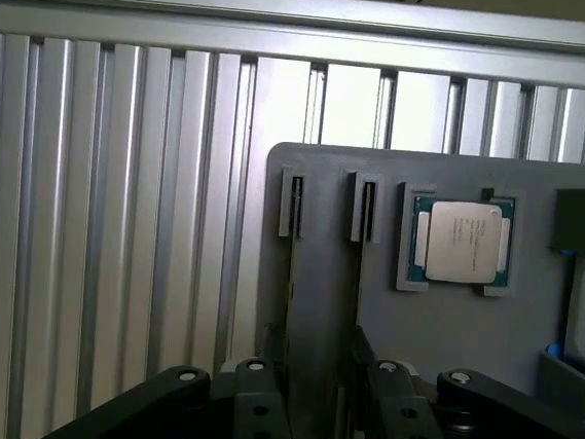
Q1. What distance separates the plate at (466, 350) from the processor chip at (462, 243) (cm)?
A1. 6.4 centimeters

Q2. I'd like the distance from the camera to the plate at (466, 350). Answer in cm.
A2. 23.0 centimeters

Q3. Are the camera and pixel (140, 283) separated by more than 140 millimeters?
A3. yes

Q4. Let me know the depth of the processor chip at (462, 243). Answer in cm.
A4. 21.3 centimeters

